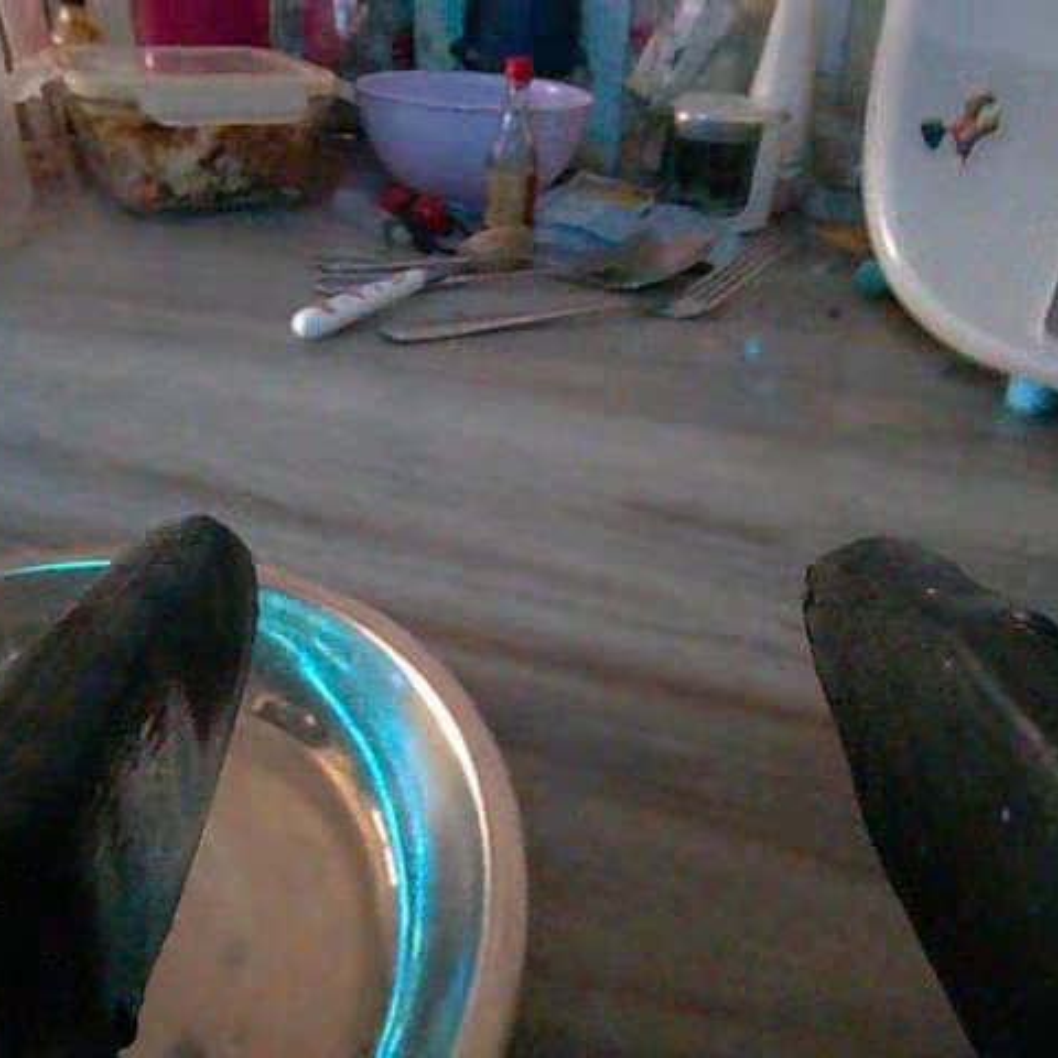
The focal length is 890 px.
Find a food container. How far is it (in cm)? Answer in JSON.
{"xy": [186, 131], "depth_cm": 45.3}
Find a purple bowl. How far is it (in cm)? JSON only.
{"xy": [406, 122], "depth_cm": 47.5}
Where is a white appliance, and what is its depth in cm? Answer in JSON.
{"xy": [1019, 111], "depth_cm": 31.5}
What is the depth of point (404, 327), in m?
0.35
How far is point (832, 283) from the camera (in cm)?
43.2
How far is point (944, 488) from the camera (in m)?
0.27
